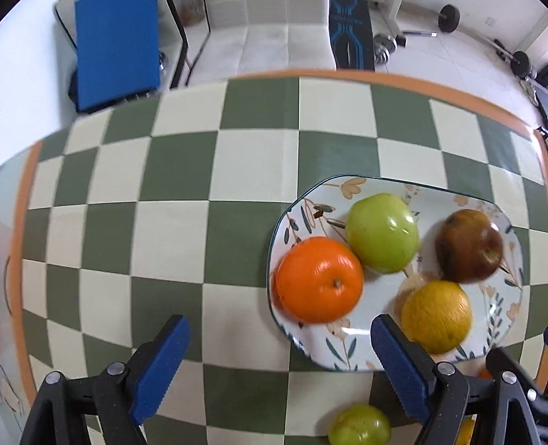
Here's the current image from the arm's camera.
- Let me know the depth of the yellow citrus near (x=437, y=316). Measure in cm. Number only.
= 14.1
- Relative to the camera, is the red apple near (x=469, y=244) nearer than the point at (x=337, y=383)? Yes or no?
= Yes
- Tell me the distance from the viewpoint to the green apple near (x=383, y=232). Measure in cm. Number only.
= 15.2
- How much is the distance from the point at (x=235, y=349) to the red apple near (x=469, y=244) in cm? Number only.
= 21.0
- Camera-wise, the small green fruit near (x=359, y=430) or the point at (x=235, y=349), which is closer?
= small green fruit near (x=359, y=430)
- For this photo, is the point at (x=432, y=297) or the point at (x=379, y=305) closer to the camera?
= point at (x=432, y=297)
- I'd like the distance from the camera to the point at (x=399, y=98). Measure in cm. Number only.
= 23.3
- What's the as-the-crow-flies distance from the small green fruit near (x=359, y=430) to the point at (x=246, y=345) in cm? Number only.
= 12.1
